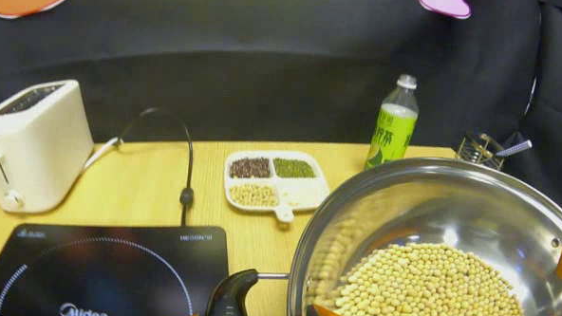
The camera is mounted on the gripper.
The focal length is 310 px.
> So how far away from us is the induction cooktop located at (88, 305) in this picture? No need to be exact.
Approximately 19 centimetres.
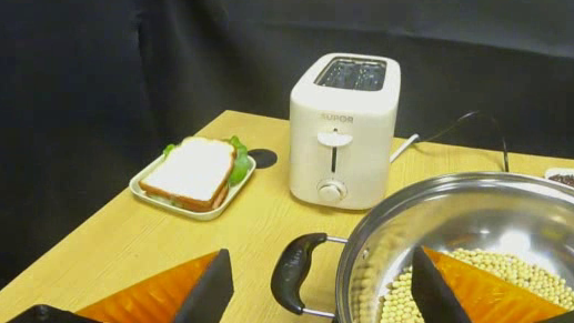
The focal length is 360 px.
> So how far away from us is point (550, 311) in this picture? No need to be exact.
Approximately 8 centimetres.
